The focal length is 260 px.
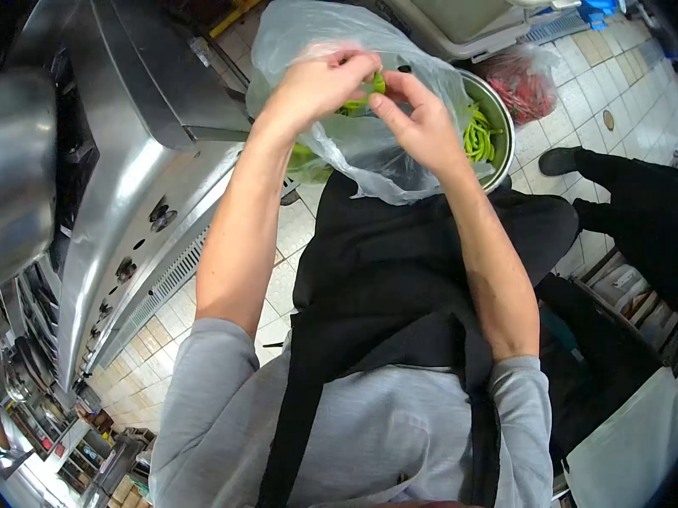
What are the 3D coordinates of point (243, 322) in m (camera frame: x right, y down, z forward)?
(-0.105, 0.076, 0.268)

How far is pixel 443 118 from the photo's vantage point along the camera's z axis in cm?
23.9

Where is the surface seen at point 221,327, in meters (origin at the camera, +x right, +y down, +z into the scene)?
(-0.116, 0.074, 0.234)

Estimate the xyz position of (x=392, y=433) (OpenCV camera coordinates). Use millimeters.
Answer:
(41, 136, 160)

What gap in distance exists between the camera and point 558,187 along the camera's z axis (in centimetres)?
83.9

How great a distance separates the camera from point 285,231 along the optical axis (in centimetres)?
104.7

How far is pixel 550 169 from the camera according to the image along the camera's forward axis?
82.6 cm

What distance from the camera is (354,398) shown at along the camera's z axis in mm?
189

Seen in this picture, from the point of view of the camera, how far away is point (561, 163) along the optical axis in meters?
0.815

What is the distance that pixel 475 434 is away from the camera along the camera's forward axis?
8.31 inches

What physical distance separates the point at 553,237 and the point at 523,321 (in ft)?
1.095

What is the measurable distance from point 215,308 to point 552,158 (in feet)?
4.304

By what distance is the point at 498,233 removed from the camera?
0.251 meters

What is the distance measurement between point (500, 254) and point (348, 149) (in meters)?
0.254

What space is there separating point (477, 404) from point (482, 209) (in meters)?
0.216

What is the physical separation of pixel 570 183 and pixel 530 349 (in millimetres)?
1156

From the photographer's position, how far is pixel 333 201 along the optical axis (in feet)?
1.412
